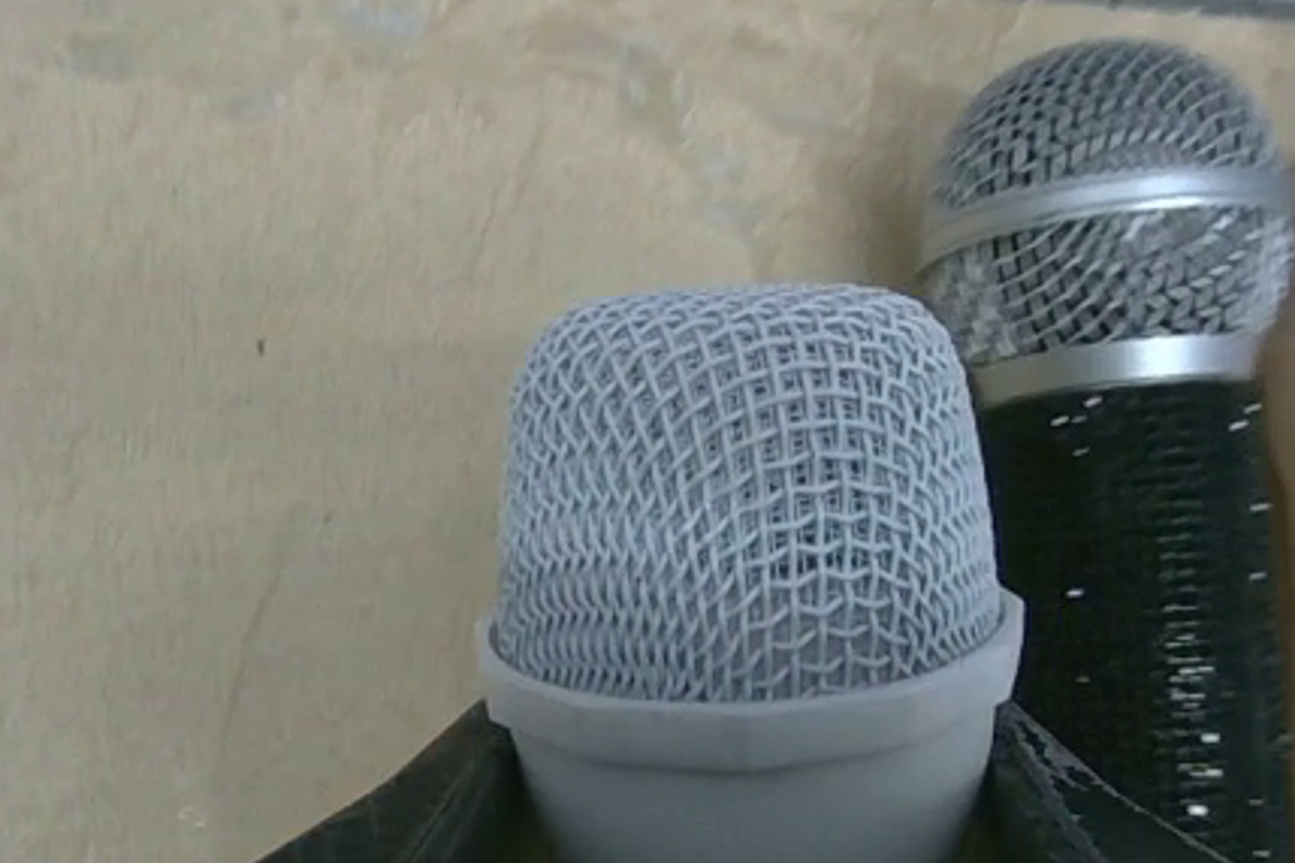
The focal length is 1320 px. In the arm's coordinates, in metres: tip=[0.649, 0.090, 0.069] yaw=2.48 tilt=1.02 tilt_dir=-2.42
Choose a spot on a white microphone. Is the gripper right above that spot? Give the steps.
White microphone: pixel (747, 641)
Going straight down, the gripper lands at: (750, 786)
Error right in the picture ~ -0.012 m
Error up in the picture ~ 0.011 m
Picture right, in the arm's axes = (cos(yaw), sin(yaw)) = (cos(2.48), sin(2.48)) = (-0.789, 0.614)
Picture up, in the arm's axes = (-sin(yaw), cos(yaw)) = (-0.614, -0.789)
Move = error right * picture right + error up * picture up = -0.012 * (-0.789, 0.614) + 0.011 * (-0.614, -0.789) = (0.003, -0.016) m
Goal = tip + move = (0.649, 0.090) + (0.003, -0.016) = (0.652, 0.074) m
Distance to move = sqrt(0.003**2 + (-0.016)**2) = 0.016 m
Lined up (within 0.02 m)? 0.016 < 0.02, so yes
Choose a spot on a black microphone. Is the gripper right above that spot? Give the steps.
Black microphone: pixel (1112, 203)
Going straight down, the gripper lands at: (750, 786)
Error right in the picture ~ 0.045 m
Error up in the picture ~ 0.071 m
Picture right, in the arm's axes = (cos(yaw), sin(yaw)) = (cos(2.48), sin(2.48)) = (-0.789, 0.614)
Picture up, in the arm's axes = (-sin(yaw), cos(yaw)) = (-0.614, -0.789)
Move = error right * picture right + error up * picture up = 0.045 * (-0.789, 0.614) + 0.071 * (-0.614, -0.789) = (-0.079, -0.028) m
Goal = tip + move = (0.649, 0.090) + (-0.079, -0.028) = (0.570, 0.062) m
Distance to move = sqrt((-0.079)**2 + (-0.028)**2) = 0.084 m
Lined up (within 0.02 m)? 0.084 >= 0.02, so no
